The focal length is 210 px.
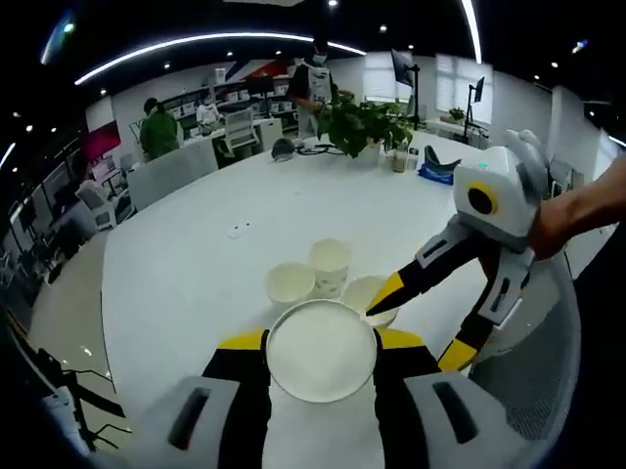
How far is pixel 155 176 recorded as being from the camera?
753mm

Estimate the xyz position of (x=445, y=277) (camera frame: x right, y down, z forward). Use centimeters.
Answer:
(12.2, 4.0, 17.1)

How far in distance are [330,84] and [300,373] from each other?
1.896 metres

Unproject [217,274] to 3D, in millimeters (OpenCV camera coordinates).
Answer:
(-225, 87, 415)

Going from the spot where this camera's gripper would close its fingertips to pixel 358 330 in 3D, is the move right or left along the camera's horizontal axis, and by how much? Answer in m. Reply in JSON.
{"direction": "right", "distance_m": 0.021}

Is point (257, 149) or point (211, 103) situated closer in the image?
point (257, 149)

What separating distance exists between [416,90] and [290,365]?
8.115 ft

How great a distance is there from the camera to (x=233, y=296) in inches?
14.48

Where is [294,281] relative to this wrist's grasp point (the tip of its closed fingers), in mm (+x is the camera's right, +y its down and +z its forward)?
(-32, 16, 162)

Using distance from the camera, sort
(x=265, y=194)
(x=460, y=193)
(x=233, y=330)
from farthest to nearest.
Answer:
1. (x=265, y=194)
2. (x=233, y=330)
3. (x=460, y=193)

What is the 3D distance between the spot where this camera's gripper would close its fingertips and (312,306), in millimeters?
30

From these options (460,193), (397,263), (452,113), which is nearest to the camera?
(460,193)

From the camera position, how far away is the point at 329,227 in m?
0.520

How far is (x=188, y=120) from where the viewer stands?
11.365 ft

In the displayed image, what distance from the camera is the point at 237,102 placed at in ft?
13.513

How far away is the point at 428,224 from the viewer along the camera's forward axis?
508mm

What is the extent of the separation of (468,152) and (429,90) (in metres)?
4.317

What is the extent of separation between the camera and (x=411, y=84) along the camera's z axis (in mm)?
1658

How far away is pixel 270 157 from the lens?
40.85 inches

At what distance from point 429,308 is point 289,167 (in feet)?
2.580

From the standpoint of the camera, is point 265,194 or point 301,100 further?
point 301,100

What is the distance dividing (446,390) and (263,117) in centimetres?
447.6

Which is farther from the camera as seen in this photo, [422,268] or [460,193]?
[422,268]

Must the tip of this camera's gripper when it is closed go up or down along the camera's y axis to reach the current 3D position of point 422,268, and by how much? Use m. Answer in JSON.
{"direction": "up", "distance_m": 0.020}

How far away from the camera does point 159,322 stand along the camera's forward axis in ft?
1.009

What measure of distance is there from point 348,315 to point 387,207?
534 mm

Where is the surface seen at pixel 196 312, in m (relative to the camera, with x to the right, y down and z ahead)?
(-0.242, 0.152, 0.336)
